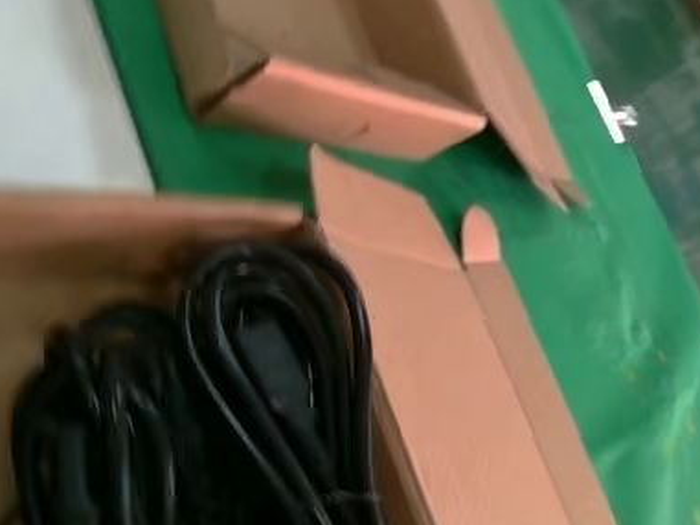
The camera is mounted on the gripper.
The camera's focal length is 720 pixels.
Operator: What depth would a depth sensor at the camera report for the spot at x=539, y=217? Tell me briefly.
Robot: Close to 53.8 cm.
Operator: What depth would a depth sensor at the camera report for the spot at x=434, y=489? Tell me briefly.
Robot: Close to 26.8 cm.
Operator: What depth would a depth sensor at the camera report for the spot at x=440, y=180? Tell me briefly.
Robot: Close to 46.4 cm.
Operator: What depth would a depth sensor at the camera report for the spot at x=478, y=518? Tell me briefly.
Robot: Close to 29.1 cm.
Operator: What depth would a depth sensor at the camera report for the spot at x=127, y=412? Tell me briefly.
Robot: Close to 19.9 cm.
Operator: What depth would a depth sensor at the camera report for the spot at x=693, y=15? Tell me briefly.
Robot: Close to 457.2 cm.
